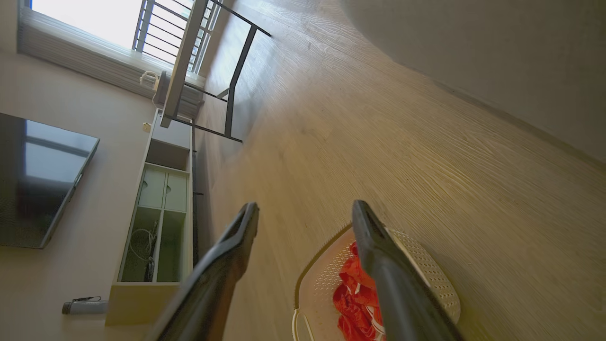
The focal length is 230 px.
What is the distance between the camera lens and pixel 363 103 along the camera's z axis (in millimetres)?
705

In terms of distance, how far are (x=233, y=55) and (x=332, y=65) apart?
186.4cm

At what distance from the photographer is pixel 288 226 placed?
881 millimetres

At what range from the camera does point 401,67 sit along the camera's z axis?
2.025ft

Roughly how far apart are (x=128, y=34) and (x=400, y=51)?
12.485ft

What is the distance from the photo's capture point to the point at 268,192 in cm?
107.2

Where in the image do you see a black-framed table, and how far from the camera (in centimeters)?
[230, 113], 154.3 centimeters

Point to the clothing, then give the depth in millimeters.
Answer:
(352, 289), 487 millimeters

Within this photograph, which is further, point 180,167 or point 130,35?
point 130,35

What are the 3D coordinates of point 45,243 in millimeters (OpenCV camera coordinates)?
(-1439, 412, 1238)

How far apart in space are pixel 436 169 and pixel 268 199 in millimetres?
730

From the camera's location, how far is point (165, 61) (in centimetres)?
318.5

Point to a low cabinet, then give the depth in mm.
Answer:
(156,199), 1527 mm

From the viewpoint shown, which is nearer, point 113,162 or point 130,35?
point 113,162

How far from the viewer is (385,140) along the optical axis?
606 millimetres

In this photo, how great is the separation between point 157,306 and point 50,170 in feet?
4.18

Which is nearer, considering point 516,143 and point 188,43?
point 516,143

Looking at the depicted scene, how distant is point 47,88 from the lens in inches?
87.95

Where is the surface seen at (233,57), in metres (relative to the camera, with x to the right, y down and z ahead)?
(-0.704, -1.138, 2.355)

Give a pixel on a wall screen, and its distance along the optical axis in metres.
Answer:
(38, 180), 1.464 metres

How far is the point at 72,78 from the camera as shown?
2.55 m
